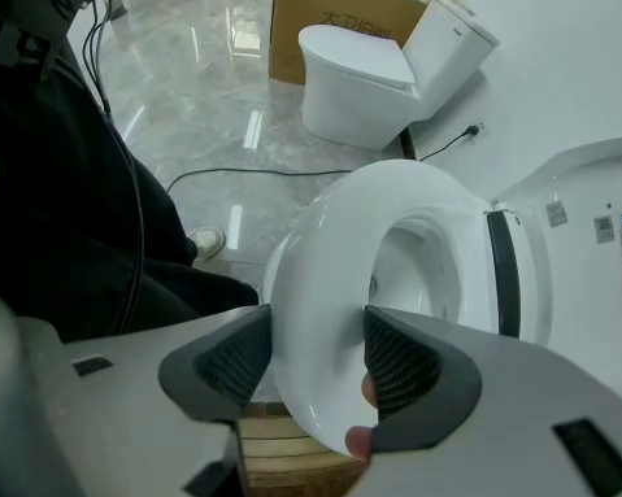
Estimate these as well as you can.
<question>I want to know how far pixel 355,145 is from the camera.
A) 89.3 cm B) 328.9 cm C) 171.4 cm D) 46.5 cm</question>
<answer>A) 89.3 cm</answer>
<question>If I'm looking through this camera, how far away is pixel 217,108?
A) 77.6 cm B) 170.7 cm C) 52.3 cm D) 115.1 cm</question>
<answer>A) 77.6 cm</answer>
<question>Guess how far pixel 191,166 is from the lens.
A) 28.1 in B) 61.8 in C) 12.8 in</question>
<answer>A) 28.1 in</answer>
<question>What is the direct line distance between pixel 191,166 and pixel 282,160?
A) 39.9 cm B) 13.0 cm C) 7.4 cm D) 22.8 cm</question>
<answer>A) 39.9 cm</answer>
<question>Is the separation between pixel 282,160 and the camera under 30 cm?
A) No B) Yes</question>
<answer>A) No</answer>
